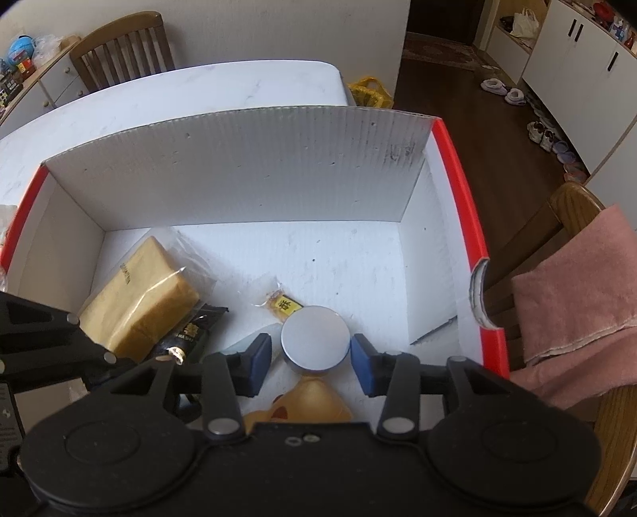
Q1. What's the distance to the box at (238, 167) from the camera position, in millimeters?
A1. 179

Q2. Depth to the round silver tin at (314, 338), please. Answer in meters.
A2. 0.147

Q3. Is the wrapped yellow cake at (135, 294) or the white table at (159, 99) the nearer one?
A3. wrapped yellow cake

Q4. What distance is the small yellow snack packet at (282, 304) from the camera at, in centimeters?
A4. 19.5

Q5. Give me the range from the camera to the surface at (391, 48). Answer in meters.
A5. 0.871

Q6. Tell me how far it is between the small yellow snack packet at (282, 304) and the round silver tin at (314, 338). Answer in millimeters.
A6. 53

